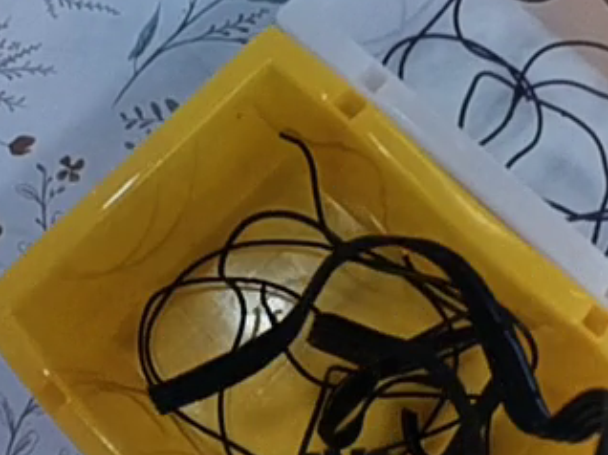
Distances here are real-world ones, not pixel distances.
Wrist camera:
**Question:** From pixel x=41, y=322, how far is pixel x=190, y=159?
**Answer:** 0.063 metres.

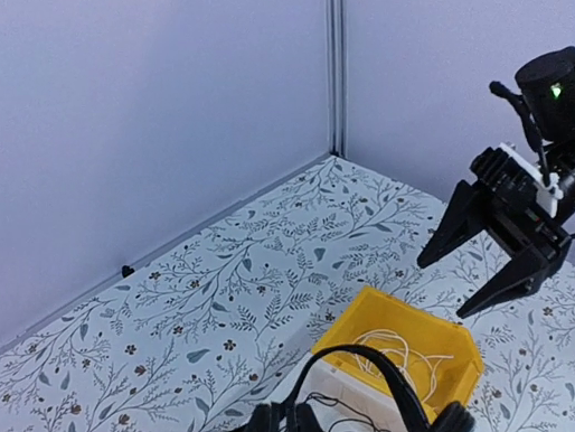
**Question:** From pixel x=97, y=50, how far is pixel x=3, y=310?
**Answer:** 0.424 metres.

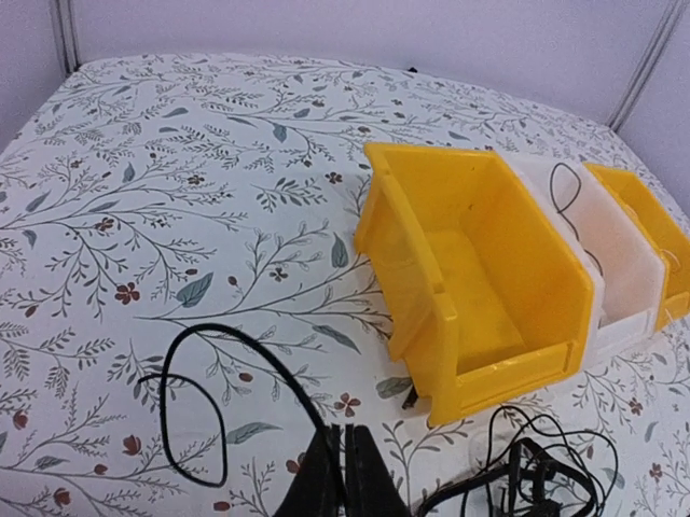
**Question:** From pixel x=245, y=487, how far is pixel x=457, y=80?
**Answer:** 0.710 metres.

